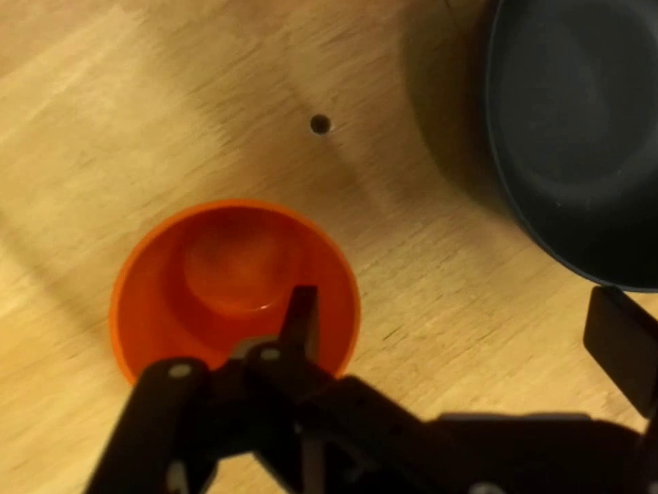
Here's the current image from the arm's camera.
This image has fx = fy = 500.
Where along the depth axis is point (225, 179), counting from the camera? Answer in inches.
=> 9.2 in
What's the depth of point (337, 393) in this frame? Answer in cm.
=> 9.3 cm
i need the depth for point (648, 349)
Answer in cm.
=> 12.4 cm
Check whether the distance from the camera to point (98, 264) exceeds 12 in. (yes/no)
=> no
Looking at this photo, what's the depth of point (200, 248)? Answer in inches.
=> 9.3 in
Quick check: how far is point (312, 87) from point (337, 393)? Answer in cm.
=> 17.1 cm
